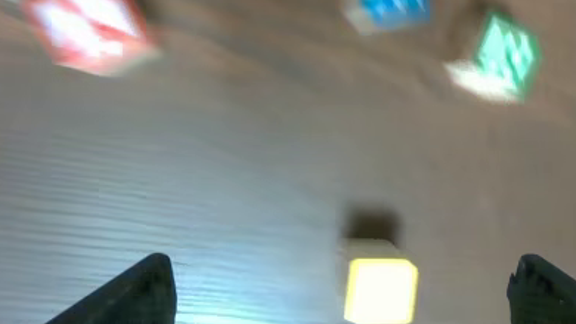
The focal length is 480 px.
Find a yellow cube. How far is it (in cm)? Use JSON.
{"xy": [383, 277], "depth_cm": 22.4}
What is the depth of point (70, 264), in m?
0.221
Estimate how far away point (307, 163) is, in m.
0.245
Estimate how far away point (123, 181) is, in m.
0.225
